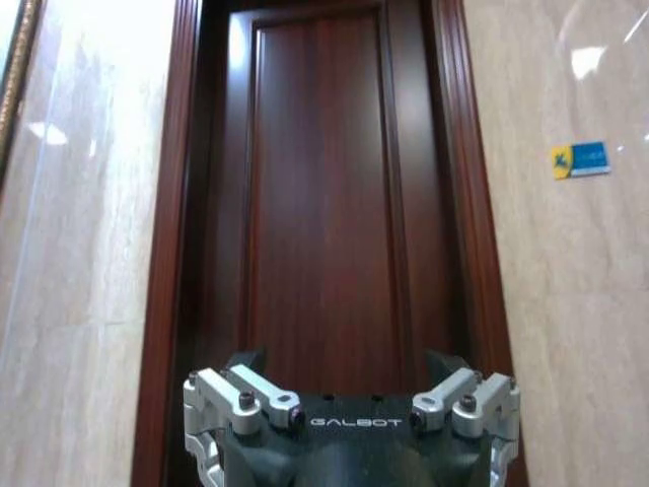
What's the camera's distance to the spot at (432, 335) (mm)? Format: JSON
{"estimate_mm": 765}
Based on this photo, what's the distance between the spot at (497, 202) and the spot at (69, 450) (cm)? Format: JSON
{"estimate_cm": 103}
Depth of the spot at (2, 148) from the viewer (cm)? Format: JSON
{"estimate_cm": 77}
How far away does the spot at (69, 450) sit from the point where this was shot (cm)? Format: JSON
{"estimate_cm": 72}
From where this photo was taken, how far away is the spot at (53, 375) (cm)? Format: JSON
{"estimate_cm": 76}
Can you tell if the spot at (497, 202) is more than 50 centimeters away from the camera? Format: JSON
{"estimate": true}
